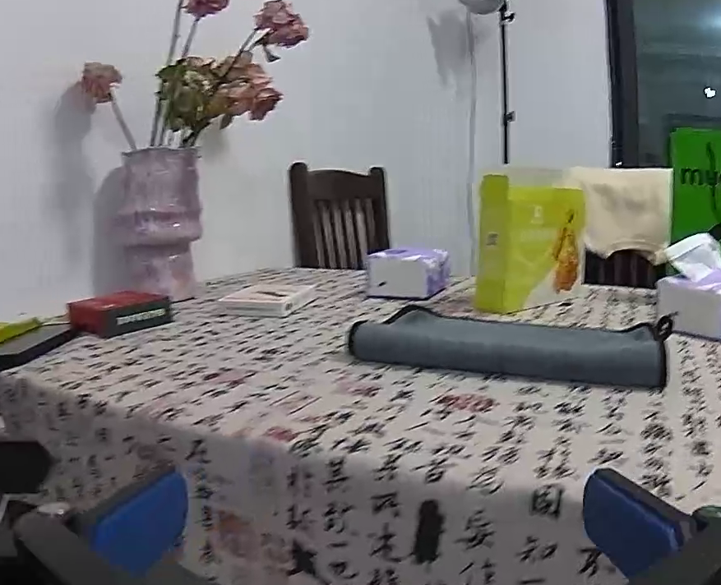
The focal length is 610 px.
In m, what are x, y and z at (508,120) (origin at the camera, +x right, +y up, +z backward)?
(0.539, 0.641, -2.151)

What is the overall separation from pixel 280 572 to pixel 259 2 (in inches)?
47.17

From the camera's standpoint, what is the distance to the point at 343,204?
5.193ft

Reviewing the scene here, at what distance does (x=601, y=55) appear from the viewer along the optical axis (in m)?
2.131

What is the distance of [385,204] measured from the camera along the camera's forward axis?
5.681 ft

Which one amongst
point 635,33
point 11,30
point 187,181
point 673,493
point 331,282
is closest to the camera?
point 673,493

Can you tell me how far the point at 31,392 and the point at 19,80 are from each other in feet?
1.644

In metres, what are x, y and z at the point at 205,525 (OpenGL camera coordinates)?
(-0.119, -0.175, -0.429)

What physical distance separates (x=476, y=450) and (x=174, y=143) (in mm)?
766

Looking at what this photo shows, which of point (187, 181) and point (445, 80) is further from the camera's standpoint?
point (445, 80)

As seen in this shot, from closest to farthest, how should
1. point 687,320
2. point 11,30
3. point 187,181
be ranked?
point 687,320
point 11,30
point 187,181

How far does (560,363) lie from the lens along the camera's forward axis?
0.502 m

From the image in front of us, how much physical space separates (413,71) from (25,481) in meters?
1.978

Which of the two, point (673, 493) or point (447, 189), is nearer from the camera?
point (673, 493)

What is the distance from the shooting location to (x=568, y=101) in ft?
7.221

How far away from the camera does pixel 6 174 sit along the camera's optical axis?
0.759 meters

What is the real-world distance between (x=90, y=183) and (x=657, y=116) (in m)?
2.147

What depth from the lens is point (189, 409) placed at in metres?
0.453

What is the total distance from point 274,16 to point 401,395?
2.215 feet

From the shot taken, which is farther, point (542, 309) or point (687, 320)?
point (542, 309)

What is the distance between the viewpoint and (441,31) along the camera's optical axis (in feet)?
7.038

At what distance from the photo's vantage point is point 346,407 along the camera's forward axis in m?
0.455

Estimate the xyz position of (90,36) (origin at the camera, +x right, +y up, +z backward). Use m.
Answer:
(-0.439, 0.417, -0.858)
